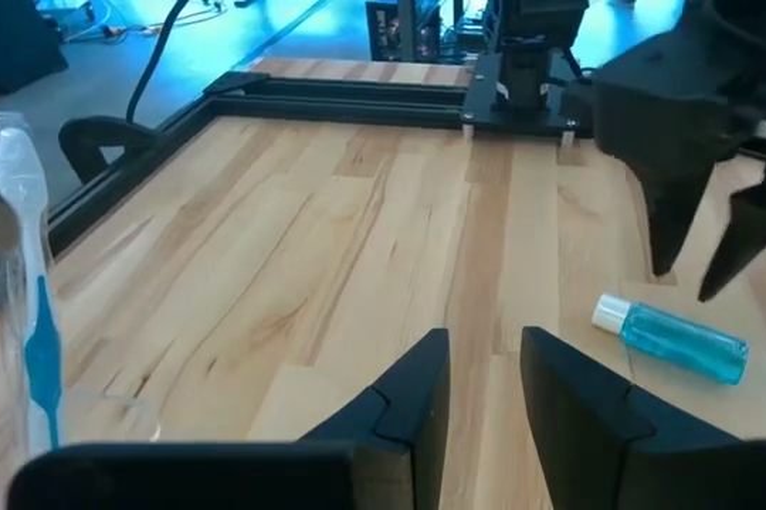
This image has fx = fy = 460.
Q: If the toothbrush at (20, 179) stays put and the cap at (609, 316) is nudged so they touch, which way is the cap at (609, 316) nudged, left or right, as the camera sees it?
A: left
Q: Suppose someone exchanges the positions of the toothbrush at (20, 179) and the cap at (609, 316); where would the cap at (609, 316) sit relative to the toothbrush at (20, 179) in the photo, right or left?
A: left
Q: Suppose a depth-based mist overlay is applied to the picture. Which of the cap at (609, 316) or the toothbrush at (20, 179) would be hidden less by the mist?
A: the toothbrush
